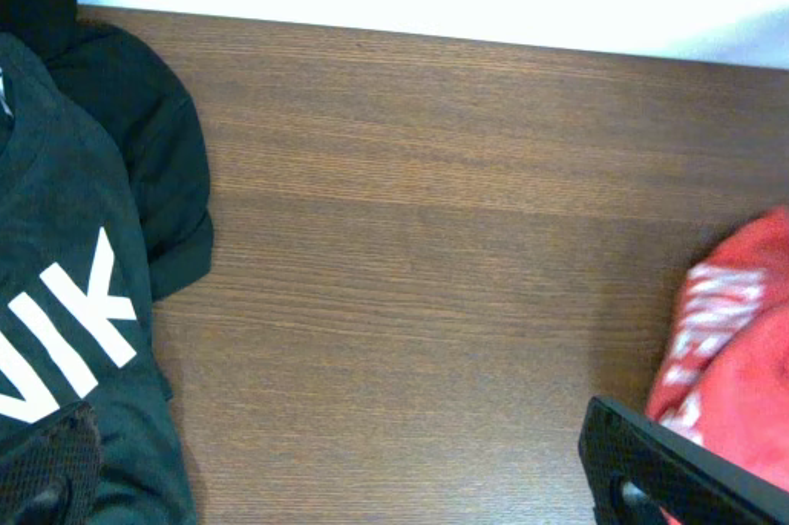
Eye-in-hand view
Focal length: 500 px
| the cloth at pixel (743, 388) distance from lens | 34.1 cm. |
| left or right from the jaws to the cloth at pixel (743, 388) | Right. |
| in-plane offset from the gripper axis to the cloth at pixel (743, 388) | 27.7 cm right, 16.4 cm down. |
